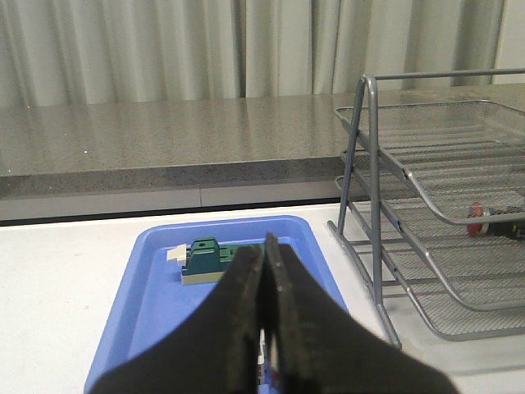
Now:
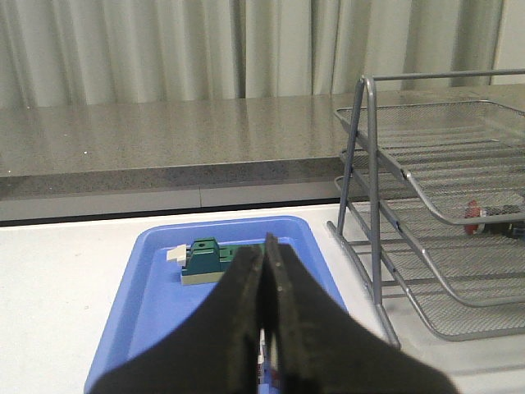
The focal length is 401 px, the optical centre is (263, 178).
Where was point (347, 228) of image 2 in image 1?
[347, 228]
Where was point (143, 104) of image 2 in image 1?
[143, 103]
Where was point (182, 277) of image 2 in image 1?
[182, 277]
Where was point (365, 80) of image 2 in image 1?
[366, 79]
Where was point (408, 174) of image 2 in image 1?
[410, 173]
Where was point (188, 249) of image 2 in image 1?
[188, 249]
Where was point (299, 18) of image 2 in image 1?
[300, 17]
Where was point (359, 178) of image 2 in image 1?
[360, 178]
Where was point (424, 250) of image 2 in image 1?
[425, 250]
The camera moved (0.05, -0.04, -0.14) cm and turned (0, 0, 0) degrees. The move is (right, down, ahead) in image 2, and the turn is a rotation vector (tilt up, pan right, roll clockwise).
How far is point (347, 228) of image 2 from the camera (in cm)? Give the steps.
Same point in image 1: (347, 228)
Lens distortion: small
Without the rotation = (347, 228) rotated by (0, 0, 0) degrees = (347, 228)
Parallax in x = 347 - 347 = 0 px, too small to triangulate
Depth ~ 65.6 cm
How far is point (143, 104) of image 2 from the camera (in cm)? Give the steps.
Same point in image 1: (143, 103)
Lens distortion: small
Without the rotation = (143, 103) rotated by (0, 0, 0) degrees = (143, 103)
Parallax in y = 103 - 104 = -1 px, too small to triangulate
Depth ~ 124.2 cm
